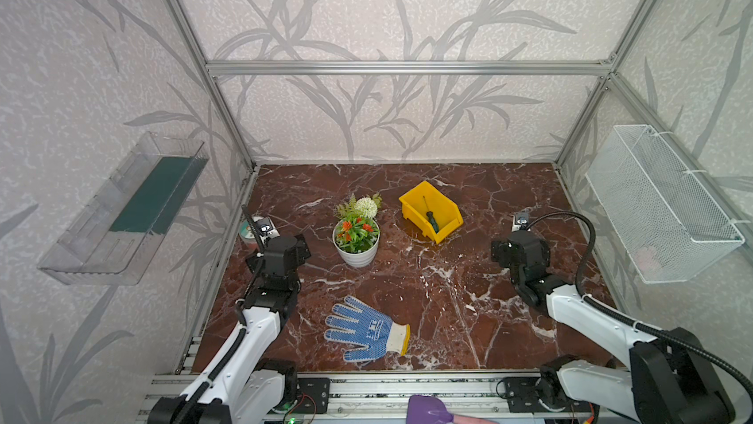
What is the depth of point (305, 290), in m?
0.919
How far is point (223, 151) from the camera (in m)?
1.110
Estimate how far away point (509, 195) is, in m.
1.146
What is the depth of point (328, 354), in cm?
81.4
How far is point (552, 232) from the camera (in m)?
1.049
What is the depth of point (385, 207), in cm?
110.5
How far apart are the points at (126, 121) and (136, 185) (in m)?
0.141
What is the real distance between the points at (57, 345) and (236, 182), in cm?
70.0
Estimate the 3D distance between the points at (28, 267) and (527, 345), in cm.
101.1
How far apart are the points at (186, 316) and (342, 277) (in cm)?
43.6
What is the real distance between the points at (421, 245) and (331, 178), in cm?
42.6
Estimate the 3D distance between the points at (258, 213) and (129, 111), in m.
0.472
